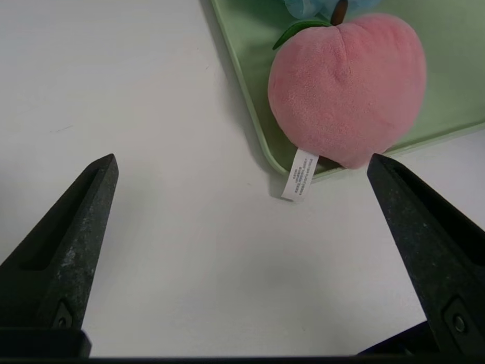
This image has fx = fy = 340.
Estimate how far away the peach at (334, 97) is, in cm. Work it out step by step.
Real span ≈ 11.0 cm
Edges: (272, 112), (426, 76)
Span in the image = √((426 − 272)² + (112 − 76)²) = 158 px
Depth = focal length × real span / span in the image = 340 × 11.0 / 158 = 23.7 cm
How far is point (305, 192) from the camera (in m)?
0.270
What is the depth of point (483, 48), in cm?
35.1
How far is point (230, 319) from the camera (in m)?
0.253
